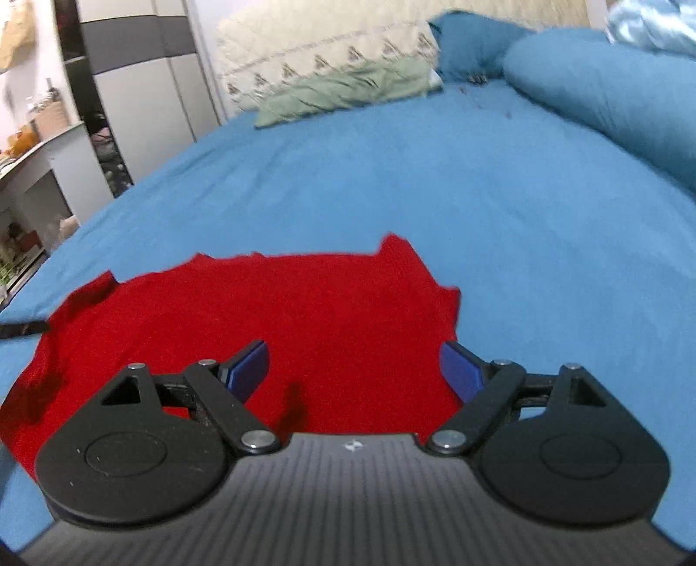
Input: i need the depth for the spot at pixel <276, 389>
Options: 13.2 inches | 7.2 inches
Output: 7.2 inches
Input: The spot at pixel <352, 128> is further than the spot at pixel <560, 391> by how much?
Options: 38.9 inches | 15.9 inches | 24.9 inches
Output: 24.9 inches
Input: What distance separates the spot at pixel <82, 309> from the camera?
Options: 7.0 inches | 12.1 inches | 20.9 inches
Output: 12.1 inches
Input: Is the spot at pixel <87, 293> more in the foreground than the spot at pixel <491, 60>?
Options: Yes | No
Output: Yes
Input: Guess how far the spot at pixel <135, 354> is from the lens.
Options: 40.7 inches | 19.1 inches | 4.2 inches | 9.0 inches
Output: 9.0 inches
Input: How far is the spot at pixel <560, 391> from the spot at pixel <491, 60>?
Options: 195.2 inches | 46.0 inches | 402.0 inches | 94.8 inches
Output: 46.0 inches
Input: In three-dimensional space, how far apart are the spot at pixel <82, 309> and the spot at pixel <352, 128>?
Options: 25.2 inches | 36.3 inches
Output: 25.2 inches
